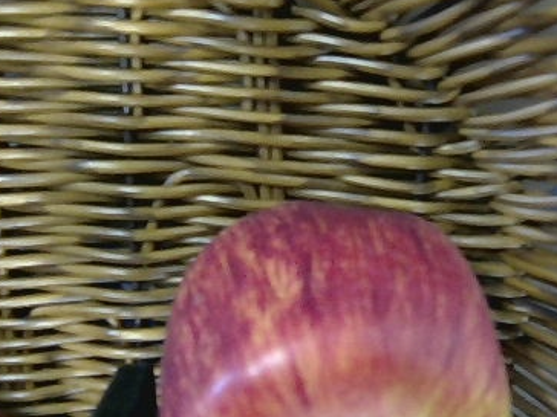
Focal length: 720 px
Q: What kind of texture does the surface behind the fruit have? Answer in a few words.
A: Woven, wicker-like strands
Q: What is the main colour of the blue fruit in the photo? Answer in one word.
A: Red
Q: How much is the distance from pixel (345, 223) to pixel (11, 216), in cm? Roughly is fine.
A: Approximately 9 cm
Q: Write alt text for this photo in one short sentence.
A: A shiny red apple with yellow streaks sits in a woven wicker basket.
